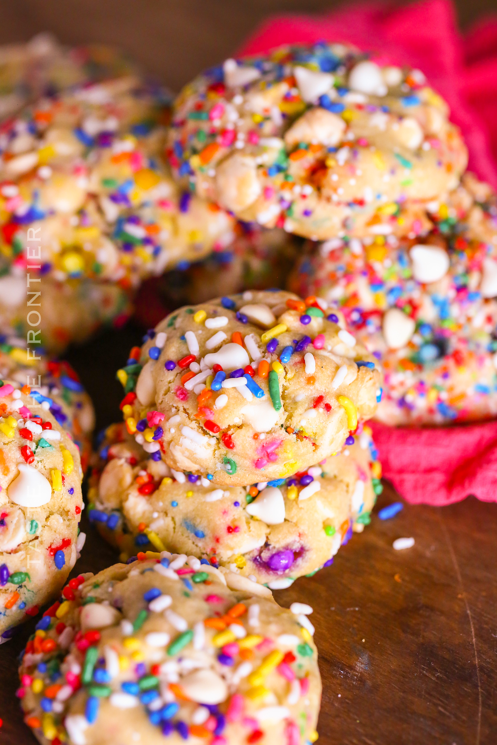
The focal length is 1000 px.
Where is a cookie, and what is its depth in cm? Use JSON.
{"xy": [314, 138], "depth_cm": 24.2}
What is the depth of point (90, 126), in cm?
26.7
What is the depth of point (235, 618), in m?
0.204
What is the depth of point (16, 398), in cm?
22.7
